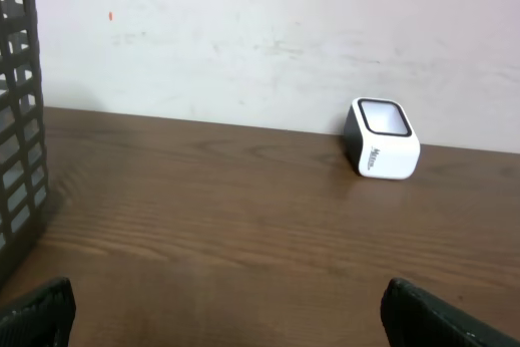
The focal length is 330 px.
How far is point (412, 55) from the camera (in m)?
0.53
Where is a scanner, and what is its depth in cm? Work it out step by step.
Pixel: (383, 138)
Endpoints: (342, 135), (418, 142)
Span in pixels = √((418 - 342)² + (142 - 135)²) = 76 px
Real span ≈ 11.7 cm
Distance = focal length · real span / span in pixels = 330 · 11.7 / 76 = 50.8 cm
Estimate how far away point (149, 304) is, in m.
0.28
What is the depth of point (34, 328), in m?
0.08
